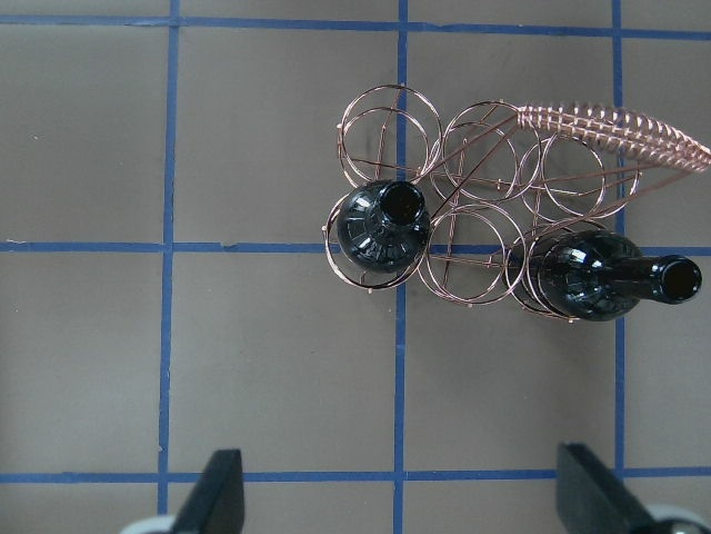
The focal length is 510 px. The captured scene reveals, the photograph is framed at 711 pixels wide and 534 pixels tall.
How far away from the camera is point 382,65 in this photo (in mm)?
547

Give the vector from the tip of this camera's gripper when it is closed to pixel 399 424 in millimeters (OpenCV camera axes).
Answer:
(28, 109, 380)

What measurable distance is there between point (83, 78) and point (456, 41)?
0.394 metres

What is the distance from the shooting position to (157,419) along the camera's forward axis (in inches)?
20.86

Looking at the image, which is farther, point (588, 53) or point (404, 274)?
point (588, 53)

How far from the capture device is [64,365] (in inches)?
20.76

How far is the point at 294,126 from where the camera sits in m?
0.542

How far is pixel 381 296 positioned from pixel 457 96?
9.02 inches

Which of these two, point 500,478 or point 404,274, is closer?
point 404,274

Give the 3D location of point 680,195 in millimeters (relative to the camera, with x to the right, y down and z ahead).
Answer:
(348, -75, 559)

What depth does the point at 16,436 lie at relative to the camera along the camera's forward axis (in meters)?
0.524

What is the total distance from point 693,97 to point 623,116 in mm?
436

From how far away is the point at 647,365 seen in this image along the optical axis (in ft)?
1.810

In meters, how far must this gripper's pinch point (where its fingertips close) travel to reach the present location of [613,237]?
0.300

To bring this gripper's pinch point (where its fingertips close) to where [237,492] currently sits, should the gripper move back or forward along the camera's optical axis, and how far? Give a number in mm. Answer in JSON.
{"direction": "back", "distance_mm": 22}

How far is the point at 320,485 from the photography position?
0.535 m

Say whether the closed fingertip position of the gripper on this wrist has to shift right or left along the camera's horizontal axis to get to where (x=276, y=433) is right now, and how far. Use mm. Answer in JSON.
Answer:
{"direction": "left", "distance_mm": 100}

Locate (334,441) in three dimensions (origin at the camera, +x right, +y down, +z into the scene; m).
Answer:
(-0.028, 0.185, 0.537)

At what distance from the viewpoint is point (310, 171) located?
21.34 inches

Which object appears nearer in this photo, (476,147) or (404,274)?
(404,274)

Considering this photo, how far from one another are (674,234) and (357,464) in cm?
42.2

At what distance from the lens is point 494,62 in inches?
21.75

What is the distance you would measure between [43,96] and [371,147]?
34.5 cm

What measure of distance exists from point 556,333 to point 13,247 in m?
0.574

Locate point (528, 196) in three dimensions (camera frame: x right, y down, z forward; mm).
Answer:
(178, -72, 550)
